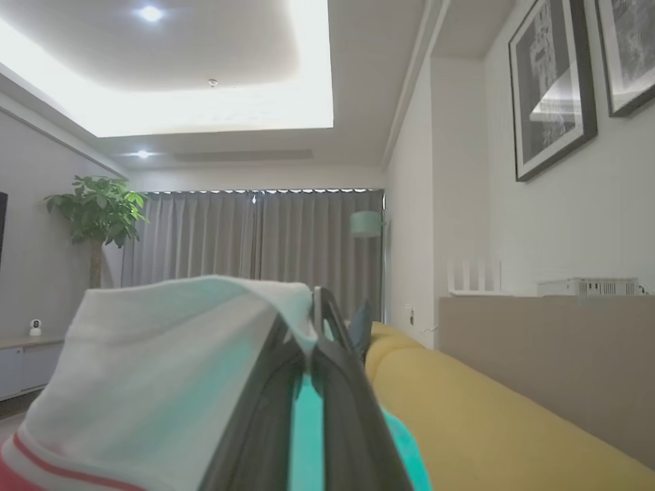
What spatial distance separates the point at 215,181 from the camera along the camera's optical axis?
12.865 ft

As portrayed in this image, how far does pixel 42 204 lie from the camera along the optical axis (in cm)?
271.1

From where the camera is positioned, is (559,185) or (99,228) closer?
(559,185)

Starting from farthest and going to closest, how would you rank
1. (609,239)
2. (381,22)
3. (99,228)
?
(99,228), (381,22), (609,239)

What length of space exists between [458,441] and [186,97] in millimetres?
3079

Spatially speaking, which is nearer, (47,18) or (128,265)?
(47,18)

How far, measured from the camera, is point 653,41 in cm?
79.5

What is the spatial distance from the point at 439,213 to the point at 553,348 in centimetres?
108.3

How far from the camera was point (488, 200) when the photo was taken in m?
1.752

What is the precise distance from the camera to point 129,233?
304.8cm

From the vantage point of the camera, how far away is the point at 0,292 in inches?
90.08

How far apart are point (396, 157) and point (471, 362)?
2158mm

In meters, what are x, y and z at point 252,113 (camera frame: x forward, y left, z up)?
(3.005, 0.667, 1.157)

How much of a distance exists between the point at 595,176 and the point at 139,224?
144.53 inches

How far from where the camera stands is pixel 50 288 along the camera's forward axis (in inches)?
108.13

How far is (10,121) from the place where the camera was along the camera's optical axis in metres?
2.463

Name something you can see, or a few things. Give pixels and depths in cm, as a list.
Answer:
- framed pictures (555, 88): 118.6 cm

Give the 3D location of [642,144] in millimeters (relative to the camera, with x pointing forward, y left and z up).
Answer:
(865, -776, 250)
